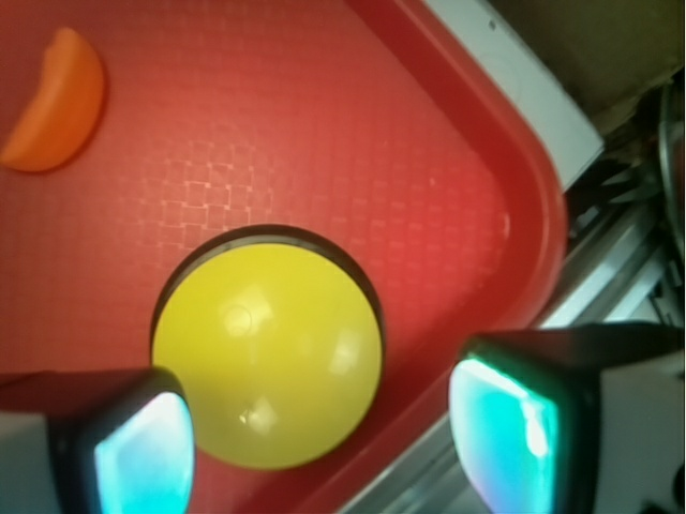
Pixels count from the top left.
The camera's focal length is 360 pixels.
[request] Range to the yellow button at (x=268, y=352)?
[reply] 0.105 m
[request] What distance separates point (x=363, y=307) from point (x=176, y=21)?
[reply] 0.143 m
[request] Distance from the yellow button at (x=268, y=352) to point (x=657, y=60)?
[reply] 0.194 m
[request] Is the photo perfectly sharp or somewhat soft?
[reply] Somewhat soft and slightly blurry.
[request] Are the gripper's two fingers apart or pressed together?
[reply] They are apart.
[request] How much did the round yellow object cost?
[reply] The photo can't tell its price.
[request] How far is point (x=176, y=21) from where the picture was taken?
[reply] 0.143 m
